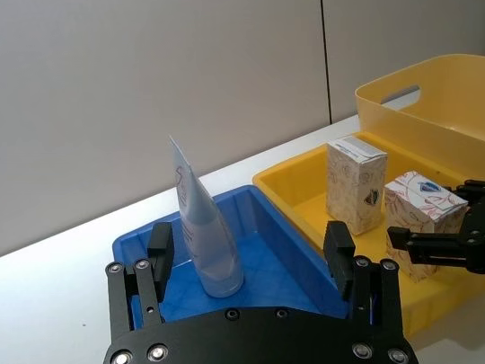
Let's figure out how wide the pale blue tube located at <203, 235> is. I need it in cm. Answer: 3.8
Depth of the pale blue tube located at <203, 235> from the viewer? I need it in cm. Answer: 32.5
